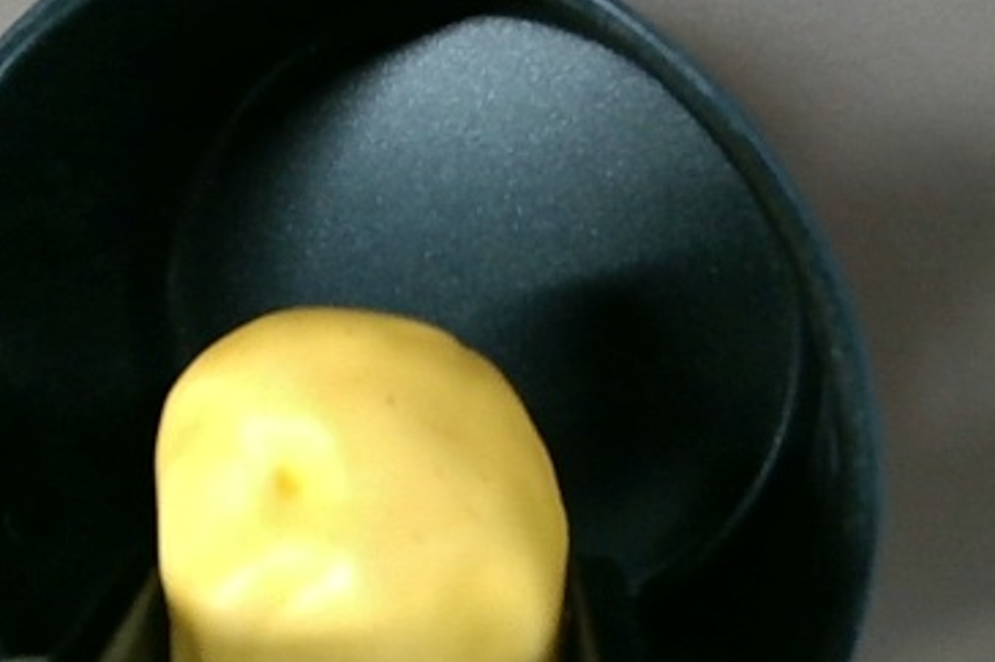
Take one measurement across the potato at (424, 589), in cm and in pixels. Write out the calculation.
Actual size ~ 5.3 cm
Edge pixels: (164, 589), (565, 589)
Size in the image = 565 - 164 = 401 px
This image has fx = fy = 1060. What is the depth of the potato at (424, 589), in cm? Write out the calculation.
Distance from the camera = focal length * actual size / size in the image = 1060 * 5.3 / 401 = 14.0 cm
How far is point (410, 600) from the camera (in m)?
0.132
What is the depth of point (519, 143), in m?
0.222
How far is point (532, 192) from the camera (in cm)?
22.3
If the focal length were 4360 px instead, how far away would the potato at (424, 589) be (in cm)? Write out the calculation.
Distance from the camera = focal length * actual size / size in the image = 4360 * 5.3 / 401 = 57.6 cm
